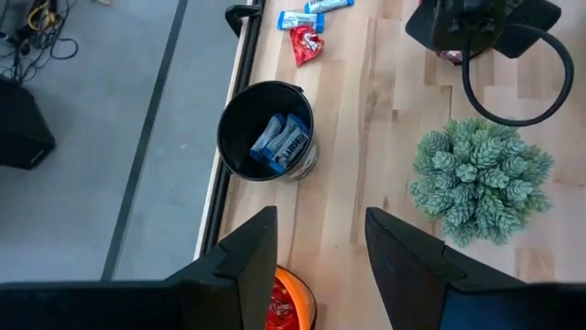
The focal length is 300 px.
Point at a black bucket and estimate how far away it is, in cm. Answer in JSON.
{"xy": [271, 97], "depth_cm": 46.8}
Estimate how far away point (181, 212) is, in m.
1.54
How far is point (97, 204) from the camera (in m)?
1.73
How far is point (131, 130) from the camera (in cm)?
177.5
